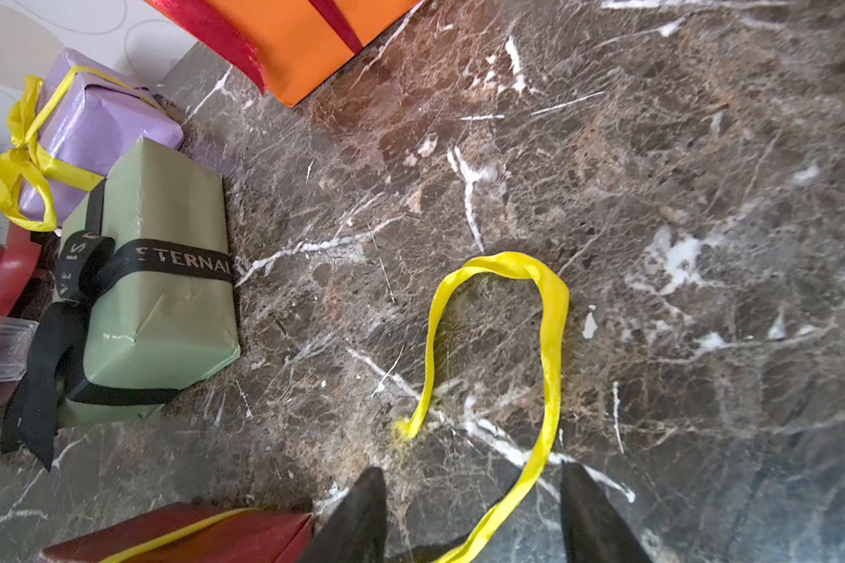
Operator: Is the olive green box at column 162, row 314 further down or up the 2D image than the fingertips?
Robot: Up.
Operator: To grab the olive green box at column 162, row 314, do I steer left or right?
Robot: Left.
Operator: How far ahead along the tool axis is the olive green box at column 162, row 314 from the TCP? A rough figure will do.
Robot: 5 inches.
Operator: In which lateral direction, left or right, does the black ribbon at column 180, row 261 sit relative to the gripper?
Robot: Left.
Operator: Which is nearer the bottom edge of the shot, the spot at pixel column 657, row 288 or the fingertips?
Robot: The fingertips.
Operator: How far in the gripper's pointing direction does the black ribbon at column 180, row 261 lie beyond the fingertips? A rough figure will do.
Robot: 7 inches.
